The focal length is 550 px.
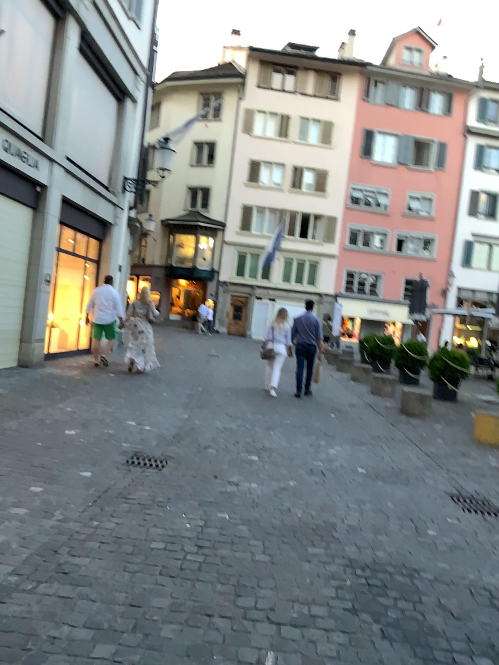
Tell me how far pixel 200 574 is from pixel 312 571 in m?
0.63

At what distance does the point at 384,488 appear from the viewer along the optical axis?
4922 millimetres

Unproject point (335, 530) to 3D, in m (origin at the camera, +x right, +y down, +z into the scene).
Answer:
(0.59, 1.38, 3.72)

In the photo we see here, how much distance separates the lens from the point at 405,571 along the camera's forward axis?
3.20m

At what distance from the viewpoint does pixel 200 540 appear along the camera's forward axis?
328cm

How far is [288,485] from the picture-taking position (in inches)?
181

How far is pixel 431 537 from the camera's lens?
3.86 meters

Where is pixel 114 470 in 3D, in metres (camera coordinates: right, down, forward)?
(-1.10, 1.19, 4.52)

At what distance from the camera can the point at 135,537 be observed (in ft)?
10.6

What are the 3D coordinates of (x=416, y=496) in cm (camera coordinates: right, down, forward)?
(148, 151, 486)

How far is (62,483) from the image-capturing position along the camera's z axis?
13.3ft

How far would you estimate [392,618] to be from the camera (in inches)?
104

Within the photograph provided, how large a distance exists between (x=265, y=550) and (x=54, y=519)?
1305 mm

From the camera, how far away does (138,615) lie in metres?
2.43
